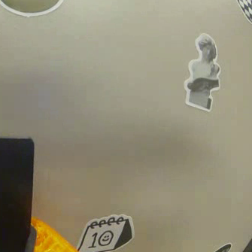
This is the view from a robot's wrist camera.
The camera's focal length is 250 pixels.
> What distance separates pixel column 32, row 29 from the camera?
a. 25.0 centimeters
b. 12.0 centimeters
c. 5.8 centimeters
b. 12.0 centimeters
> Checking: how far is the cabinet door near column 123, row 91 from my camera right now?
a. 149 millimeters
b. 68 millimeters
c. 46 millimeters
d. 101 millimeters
a. 149 millimeters
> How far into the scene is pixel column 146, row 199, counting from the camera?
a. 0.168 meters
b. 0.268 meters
a. 0.168 meters
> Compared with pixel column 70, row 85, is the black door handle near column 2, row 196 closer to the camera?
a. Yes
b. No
a. Yes
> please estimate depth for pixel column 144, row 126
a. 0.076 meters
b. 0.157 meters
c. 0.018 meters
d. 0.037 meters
b. 0.157 meters
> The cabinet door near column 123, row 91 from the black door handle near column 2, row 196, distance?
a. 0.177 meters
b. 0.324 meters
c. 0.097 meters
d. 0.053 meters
c. 0.097 meters
